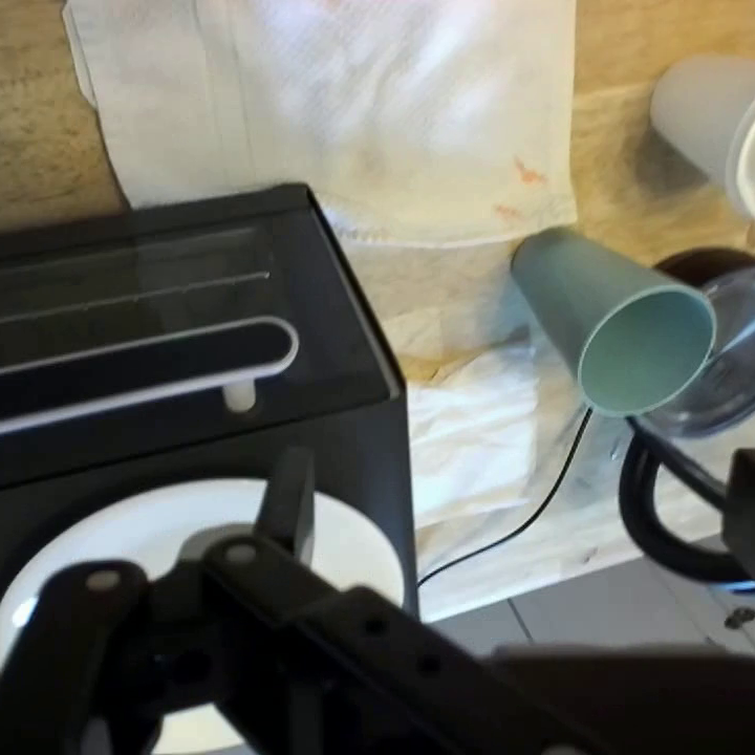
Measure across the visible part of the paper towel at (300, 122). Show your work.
True size ≈ 27.5 cm
Edges: (101, 122), (569, 122)
Apparent size = 569 − 101 = 468 px
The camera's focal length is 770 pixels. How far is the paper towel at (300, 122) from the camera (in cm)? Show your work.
Depth = focal length × true size / apparent size = 770 × 27.5 / 468 = 45.2 cm
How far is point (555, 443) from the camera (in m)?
0.660
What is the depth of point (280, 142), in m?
0.432
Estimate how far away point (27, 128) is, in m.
0.398
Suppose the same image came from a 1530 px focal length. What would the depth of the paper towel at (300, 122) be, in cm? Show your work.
Depth = focal length × true size / apparent size = 1530 × 27.5 / 468 = 89.9 cm
